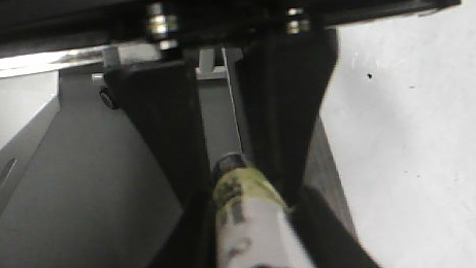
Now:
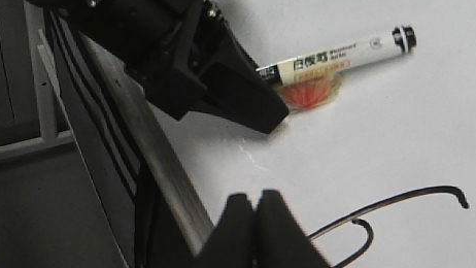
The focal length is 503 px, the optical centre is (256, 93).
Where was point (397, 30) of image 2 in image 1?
out of view
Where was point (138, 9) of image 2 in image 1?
moved
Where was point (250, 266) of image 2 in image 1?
on the gripper
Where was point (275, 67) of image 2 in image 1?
moved
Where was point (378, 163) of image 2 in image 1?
out of view
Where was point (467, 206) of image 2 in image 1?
out of view
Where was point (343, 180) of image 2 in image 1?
out of view
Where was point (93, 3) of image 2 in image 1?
moved
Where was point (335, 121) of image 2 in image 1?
out of view
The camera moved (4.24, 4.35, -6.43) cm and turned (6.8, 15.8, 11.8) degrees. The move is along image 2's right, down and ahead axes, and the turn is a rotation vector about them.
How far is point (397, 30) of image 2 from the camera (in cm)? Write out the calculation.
Same point in image 1: out of view, so can't triangulate
Depth by eye ~ 30.3 cm
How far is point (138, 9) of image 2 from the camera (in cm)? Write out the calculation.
Same point in image 1: it moved, so can't triangulate
Depth by eye ~ 25.2 cm
